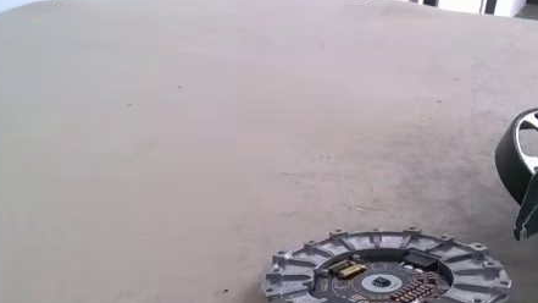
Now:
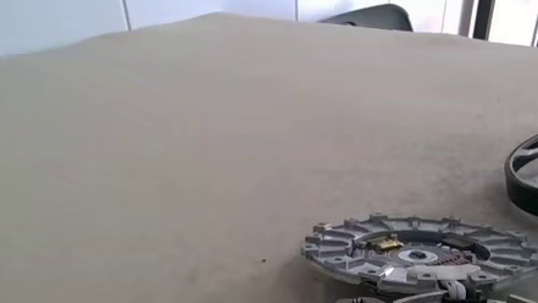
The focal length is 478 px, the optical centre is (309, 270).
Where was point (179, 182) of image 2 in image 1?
[130, 195]
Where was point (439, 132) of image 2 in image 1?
[398, 123]
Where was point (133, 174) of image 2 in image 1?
[78, 186]
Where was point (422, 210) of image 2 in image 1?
[385, 220]
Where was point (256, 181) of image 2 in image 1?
[212, 191]
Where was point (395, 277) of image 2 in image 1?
out of view
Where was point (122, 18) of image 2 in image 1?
out of view
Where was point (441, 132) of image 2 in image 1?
[399, 123]
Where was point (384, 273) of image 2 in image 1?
out of view
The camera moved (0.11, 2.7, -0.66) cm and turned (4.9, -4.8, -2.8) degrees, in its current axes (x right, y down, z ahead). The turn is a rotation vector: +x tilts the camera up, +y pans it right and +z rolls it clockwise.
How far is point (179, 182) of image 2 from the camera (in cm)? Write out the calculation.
In image 1: (130, 195)
Lens distortion: small
With the camera's turn undone = (130, 195) rotated by (-4.9, 4.8, 2.8) degrees = (179, 231)
Shift in y = 231 − 182 = 49 px
Pixels from centre = 231 − 270 = -39 px
Depth = (focal length × move down − pixels from centre × move ahead) ÷ shift = (478 × 2.7 − (-39) × (-0.66)) ÷ 49 = (1290.6 − 25.74) ÷ 49 = 1264.86 ÷ 49 = 25.8 cm
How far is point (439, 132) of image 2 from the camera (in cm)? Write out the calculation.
In image 1: (398, 123)
Lens distortion: small
With the camera's turn undone = (398, 123) rotated by (-4.9, 4.8, 2.8) degrees = (444, 170)
Shift in y = 170 − 132 = 38 px
Pixels from centre = 170 − 270 = -100 px
Depth = (focal length × move down − pixels from centre × move ahead) ÷ shift = (478 × 2.7 − (-100) × (-0.66)) ÷ 38 = (1290.6 − 66) ÷ 38 = 1224.6 ÷ 38 = 32.2 cm
